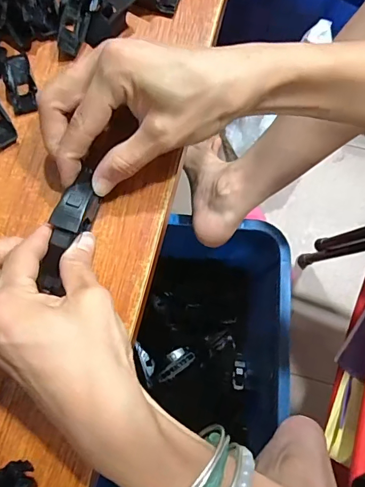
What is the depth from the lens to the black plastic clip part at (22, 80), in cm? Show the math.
Edges: (12, 55), (27, 113)
Actual span across the view ≈ 4.0 cm
Apparent span = √((27 − 12)² + (113 − 55)²) = 60 px
Focal length ≈ 420 px
Distance from the camera = focal length × actual span ÷ apparent span = 420 × 4.0 ÷ 60 = 28.0 cm
